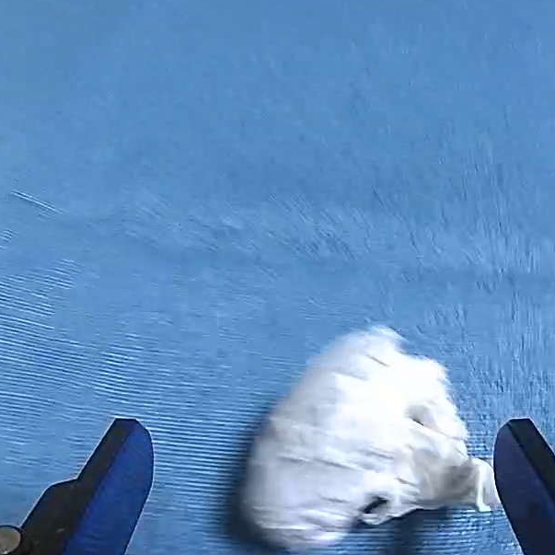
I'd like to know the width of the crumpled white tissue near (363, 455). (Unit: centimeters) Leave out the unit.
5.2

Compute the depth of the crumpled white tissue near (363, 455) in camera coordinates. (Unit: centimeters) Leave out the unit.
12.3

